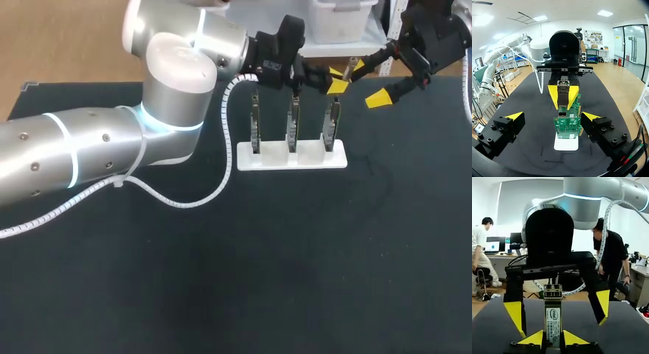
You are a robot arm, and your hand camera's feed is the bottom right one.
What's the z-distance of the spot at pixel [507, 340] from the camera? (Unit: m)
Approximately 0.293 metres

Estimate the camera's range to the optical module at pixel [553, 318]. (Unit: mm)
Approximately 116 millimetres

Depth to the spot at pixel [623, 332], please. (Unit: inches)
Approximately 14.3 inches

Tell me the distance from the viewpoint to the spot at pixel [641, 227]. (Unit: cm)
Approximately 272.0 centimetres

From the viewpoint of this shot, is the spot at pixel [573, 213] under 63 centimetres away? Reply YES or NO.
YES

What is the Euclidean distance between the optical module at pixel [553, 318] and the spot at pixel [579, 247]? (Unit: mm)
Approximately 2845 millimetres

